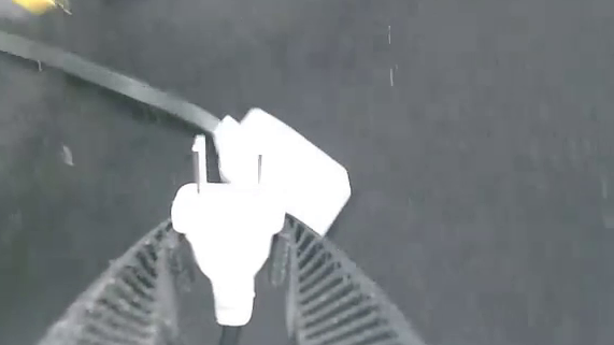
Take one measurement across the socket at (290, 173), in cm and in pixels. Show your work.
True size ~ 6.1 cm
Opposite edges: (216, 128), (343, 205)
Size in the image = sqrt((343 - 216)**2 + (205 - 128)**2) = 149 px
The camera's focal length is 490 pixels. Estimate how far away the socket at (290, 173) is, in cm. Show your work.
Depth = focal length * true size / size in the image = 490 * 6.1 / 149 = 20.1 cm
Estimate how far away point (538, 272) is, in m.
0.230
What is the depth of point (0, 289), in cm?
18.6
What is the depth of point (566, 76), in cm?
25.8
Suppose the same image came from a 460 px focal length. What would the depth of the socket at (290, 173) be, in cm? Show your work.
Depth = focal length * true size / size in the image = 460 * 6.1 / 149 = 18.8 cm
